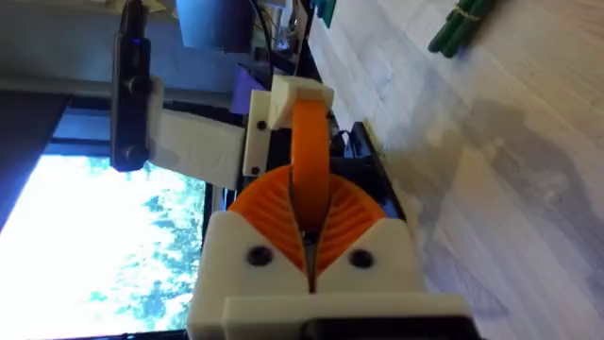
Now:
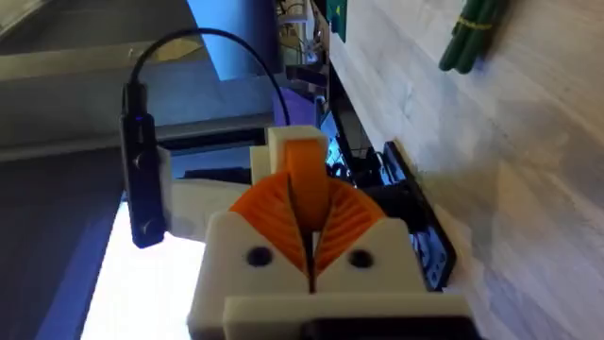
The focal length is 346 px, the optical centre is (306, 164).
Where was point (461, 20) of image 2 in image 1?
[457, 8]
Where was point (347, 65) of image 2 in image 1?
[326, 50]
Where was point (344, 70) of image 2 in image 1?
[322, 54]
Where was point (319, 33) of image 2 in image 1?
[295, 22]
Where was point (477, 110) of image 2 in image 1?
[451, 94]
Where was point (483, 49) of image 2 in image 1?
[467, 39]
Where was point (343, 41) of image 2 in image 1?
[328, 26]
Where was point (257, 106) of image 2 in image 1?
[212, 83]
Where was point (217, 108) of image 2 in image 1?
[172, 76]
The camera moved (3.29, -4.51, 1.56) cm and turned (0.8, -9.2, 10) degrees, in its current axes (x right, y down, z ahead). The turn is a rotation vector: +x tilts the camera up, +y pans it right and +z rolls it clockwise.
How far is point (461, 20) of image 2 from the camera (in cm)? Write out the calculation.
Match in image 1: (457, 8)
Lens distortion: small
With the camera's turn undone = (457, 8) rotated by (-0.8, 9.2, -10) degrees = (494, -29)
Disparity in y = -29 - 20 = -49 px
Pixels from centre = -29 - 164 = -193 px
Depth = (focal length × move down - pixels from centre × move ahead) / disparity = (346 × (-4.51) - (-193) × 1.56) / (-49) = (-1560.46 - (-301.08)) / (-49) = -1259.38 / (-49) = 25.7 cm
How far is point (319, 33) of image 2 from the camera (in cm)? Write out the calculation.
Match in image 1: (295, 22)
Lens distortion: small
With the camera's turn undone = (295, 22) rotated by (-0.8, 9.2, -10) degrees = (326, 27)
Disparity in x = 326 - 319 = 7 px, too small to triangulate
Depth by eye ≈ 156.7 cm
